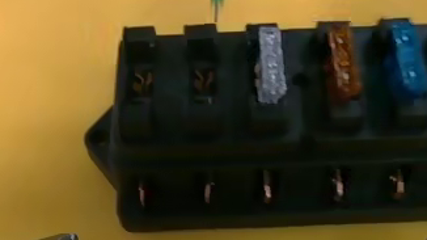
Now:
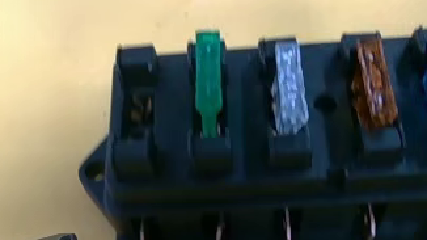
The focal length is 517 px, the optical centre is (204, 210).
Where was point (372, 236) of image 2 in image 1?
[339, 196]
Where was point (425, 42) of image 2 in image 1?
[385, 30]
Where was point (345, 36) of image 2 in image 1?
[320, 23]
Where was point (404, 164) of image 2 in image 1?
[364, 132]
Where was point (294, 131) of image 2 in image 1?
[273, 101]
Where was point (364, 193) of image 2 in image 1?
[332, 157]
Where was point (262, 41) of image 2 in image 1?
[249, 25]
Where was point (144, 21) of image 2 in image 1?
[131, 8]
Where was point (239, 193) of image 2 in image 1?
[226, 156]
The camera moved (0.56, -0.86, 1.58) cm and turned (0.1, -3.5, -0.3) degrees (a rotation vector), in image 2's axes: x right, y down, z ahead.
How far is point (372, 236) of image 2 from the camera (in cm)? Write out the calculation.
Same point in image 1: (339, 196)
Lens distortion: small
With the camera's turn undone = (339, 196) rotated by (-0.1, 3.5, 0.3) degrees = (373, 197)
Shift in y = 197 − 236 = -39 px
Pixels from centre = 197 − 210 = -13 px
Depth = (focal length × move down − pixels from centre × move ahead) ÷ shift = (517 × (-0.86) − (-13) × 1.58) ÷ (-39) = (-444.62 − (-20.54)) ÷ (-39) = -424.08 ÷ (-39) = 10.9 cm
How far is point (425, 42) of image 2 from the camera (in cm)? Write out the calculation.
Same point in image 1: (385, 30)
Lens distortion: small
With the camera's turn undone = (385, 30) rotated by (-0.1, 3.5, 0.3) degrees = (422, 28)
Shift in y = 28 − 42 = -14 px
Pixels from centre = 28 − 210 = -182 px
Depth = (focal length × move down − pixels from centre × move ahead) ÷ shift = (517 × (-0.86) − (-182) × 1.58) ÷ (-14) = (-444.62 − (-287.56)) ÷ (-14) = -157.06 ÷ (-14) = 11.2 cm
